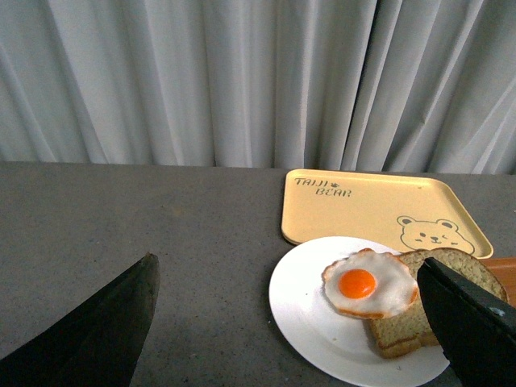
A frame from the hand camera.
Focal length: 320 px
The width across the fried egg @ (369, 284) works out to nine centimetres.
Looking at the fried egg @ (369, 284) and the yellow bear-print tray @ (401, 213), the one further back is the yellow bear-print tray.
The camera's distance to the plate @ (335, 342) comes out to thirty-four centimetres.
